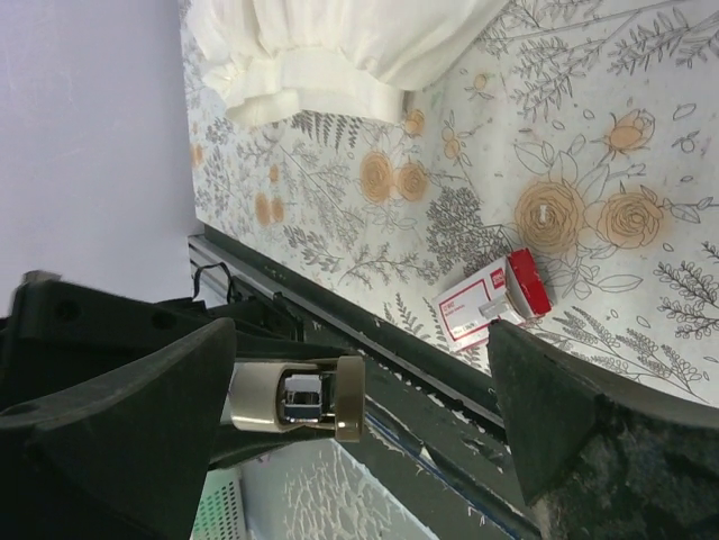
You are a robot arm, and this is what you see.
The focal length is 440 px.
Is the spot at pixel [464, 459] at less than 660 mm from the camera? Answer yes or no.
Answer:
yes
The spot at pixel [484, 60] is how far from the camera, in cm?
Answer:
~24.8 cm
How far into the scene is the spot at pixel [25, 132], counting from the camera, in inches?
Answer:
~23.8 in
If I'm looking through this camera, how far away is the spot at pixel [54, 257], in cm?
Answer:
~66.6 cm
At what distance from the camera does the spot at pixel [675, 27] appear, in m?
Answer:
~0.176 m
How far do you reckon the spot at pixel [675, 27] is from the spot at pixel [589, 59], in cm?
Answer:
~3.5 cm
